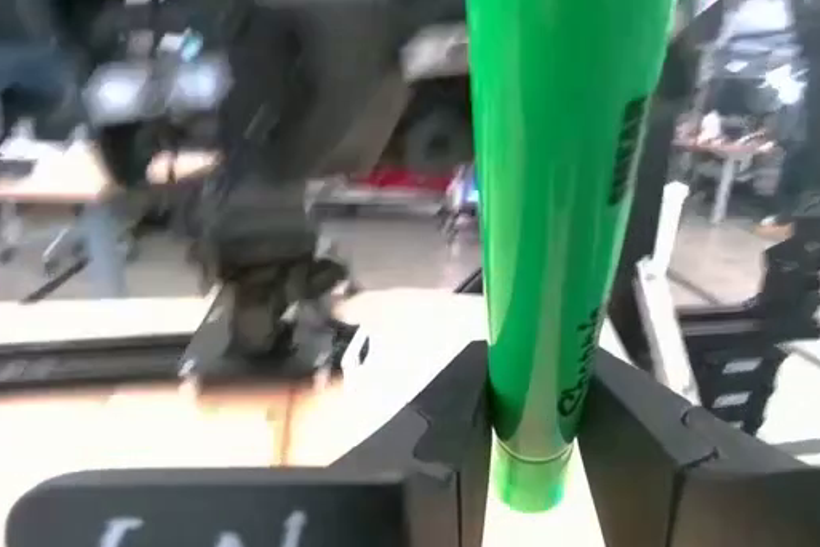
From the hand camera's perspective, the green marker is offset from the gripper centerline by 2.3 inches up.
